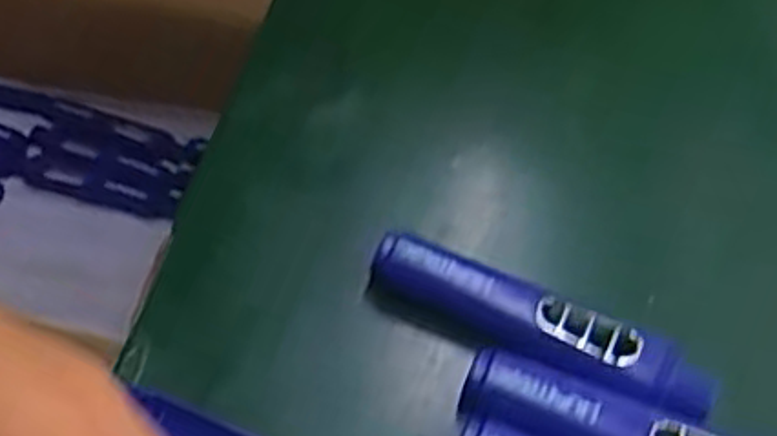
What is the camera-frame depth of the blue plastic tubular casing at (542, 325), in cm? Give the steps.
Edge pixels: (371, 260), (715, 398)
True size across the line of sight ≈ 18.2 cm
Size in the image = √((715 - 371)² + (398 - 260)²) = 371 px
Focal length ≈ 1040 px
Distance = focal length × true size / size in the image = 1040 × 18.2 / 371 = 51.0 cm
